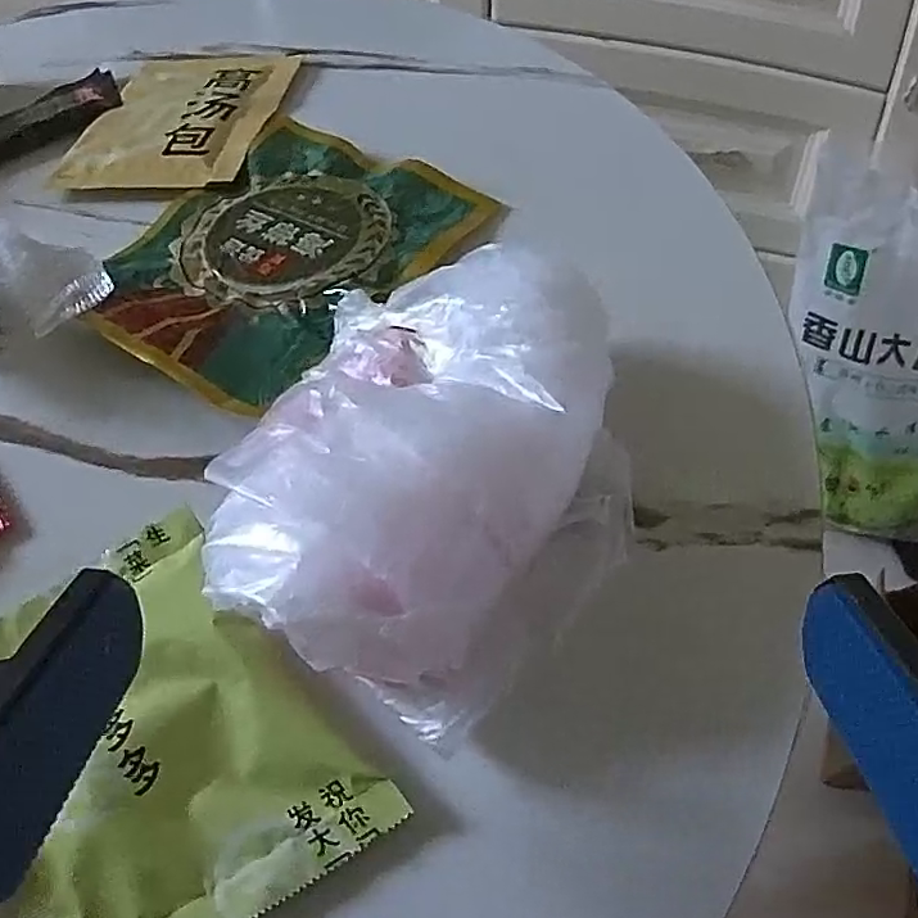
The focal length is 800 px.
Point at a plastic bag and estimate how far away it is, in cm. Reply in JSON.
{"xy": [387, 520], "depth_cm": 13.5}
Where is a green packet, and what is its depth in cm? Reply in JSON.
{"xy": [216, 797], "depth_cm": 12.4}
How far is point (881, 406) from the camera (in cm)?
81.2
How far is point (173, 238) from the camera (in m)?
0.229
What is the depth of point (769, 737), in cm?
13.4
